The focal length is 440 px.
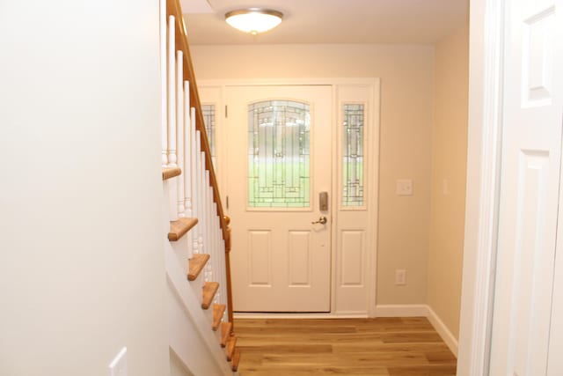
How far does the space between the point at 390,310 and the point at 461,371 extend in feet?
9.11

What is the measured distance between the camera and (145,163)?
0.99m

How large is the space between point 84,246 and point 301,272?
134 inches

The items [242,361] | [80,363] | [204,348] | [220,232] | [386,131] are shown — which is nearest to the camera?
[80,363]

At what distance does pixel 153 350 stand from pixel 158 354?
0.04m

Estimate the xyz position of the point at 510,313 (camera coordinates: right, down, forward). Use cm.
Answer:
(56, 31, 106)

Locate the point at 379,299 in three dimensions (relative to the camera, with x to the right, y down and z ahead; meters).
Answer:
(0.90, 1.03, 4.01)

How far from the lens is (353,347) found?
346 centimetres

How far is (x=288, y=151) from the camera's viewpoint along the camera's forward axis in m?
3.92

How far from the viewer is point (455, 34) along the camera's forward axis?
331 centimetres

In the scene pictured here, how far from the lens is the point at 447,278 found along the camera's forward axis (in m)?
3.49

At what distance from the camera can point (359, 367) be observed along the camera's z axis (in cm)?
315

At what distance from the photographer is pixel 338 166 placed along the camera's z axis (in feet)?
12.8

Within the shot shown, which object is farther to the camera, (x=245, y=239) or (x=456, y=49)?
(x=245, y=239)

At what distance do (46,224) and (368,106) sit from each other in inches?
138

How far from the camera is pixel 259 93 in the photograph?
386cm

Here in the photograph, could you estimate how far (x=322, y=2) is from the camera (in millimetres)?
2654

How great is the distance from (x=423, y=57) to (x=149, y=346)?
11.5 ft

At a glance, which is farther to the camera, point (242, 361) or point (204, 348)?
point (242, 361)

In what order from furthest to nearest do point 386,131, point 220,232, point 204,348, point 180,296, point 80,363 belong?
point 386,131 > point 220,232 > point 204,348 > point 180,296 > point 80,363

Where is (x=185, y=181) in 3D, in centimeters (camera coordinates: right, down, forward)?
(-34, -2, 156)

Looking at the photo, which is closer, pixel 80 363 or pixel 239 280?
pixel 80 363

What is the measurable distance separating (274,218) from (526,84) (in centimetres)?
308
